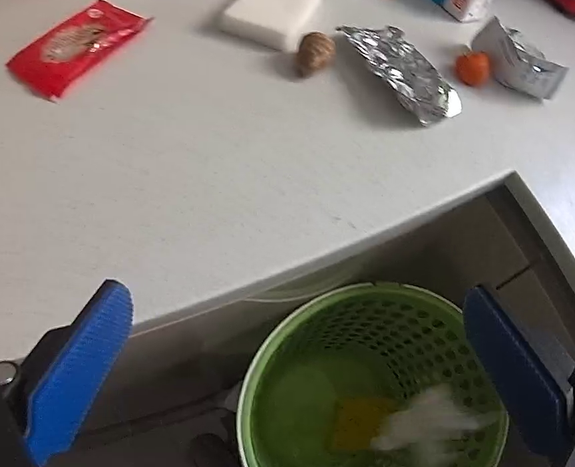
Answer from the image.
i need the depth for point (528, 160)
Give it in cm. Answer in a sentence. From the viewpoint of this photo, point (528, 160) is 29.4 cm away.
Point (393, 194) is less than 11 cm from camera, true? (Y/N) N.
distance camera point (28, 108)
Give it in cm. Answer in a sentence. Point (28, 108) has a depth from the camera of 25.9 cm.
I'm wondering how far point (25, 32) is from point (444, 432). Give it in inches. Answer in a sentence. The Euclidean distance from point (444, 432) to point (25, 32) measures 25.0 in.
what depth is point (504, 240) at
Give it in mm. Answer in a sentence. Along the camera's viewing axis, point (504, 240) is 335 mm out.
